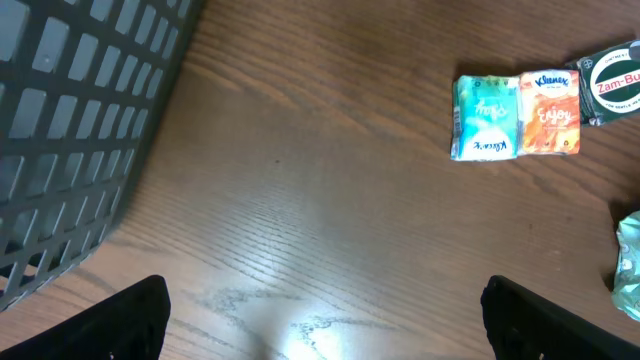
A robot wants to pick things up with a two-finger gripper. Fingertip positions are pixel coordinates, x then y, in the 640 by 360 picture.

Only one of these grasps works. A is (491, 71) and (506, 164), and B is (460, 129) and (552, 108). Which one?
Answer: A

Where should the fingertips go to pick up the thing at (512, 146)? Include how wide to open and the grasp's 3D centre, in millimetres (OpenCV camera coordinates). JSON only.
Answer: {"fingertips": [[505, 70], [505, 165]], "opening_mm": 90, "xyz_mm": [173, -59, 306]}

